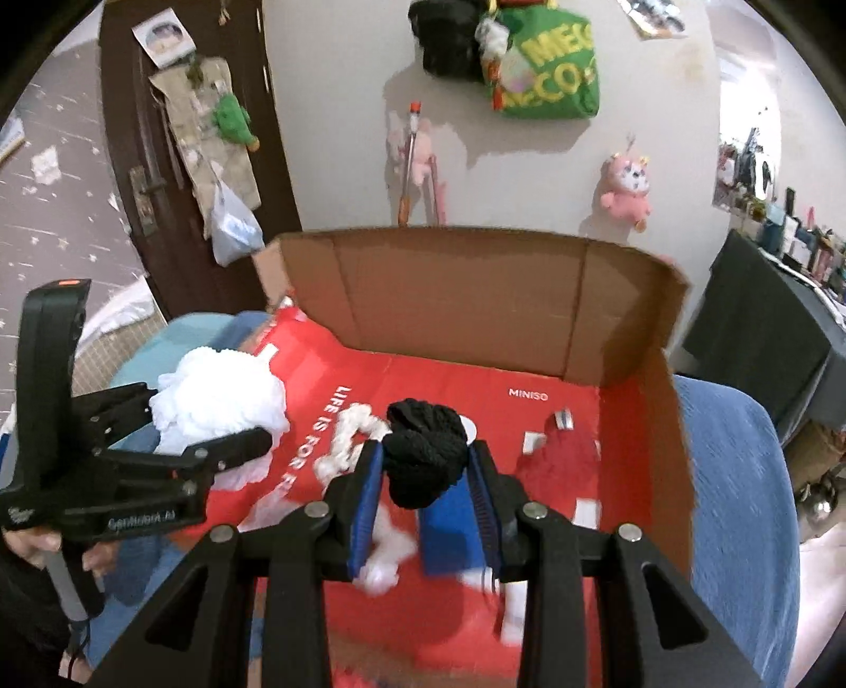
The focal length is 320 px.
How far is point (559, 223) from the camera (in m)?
0.981
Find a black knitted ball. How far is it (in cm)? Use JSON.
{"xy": [425, 455], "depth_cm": 10.8}
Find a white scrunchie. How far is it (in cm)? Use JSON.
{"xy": [346, 437], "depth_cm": 23.2}
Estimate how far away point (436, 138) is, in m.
0.933
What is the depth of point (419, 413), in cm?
12.3
